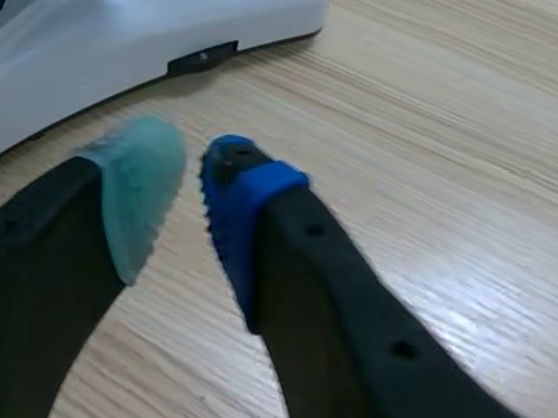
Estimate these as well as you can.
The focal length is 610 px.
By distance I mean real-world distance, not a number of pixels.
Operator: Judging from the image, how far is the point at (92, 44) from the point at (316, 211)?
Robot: 21.9 centimetres.
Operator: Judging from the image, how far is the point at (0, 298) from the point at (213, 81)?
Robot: 27.8 centimetres.
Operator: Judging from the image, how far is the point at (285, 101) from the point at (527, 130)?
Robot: 14.1 centimetres.
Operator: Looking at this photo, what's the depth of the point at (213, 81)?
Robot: 34.3 centimetres.
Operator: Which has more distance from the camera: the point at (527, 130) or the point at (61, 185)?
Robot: The point at (527, 130).
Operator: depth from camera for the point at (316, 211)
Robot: 9.5 centimetres.
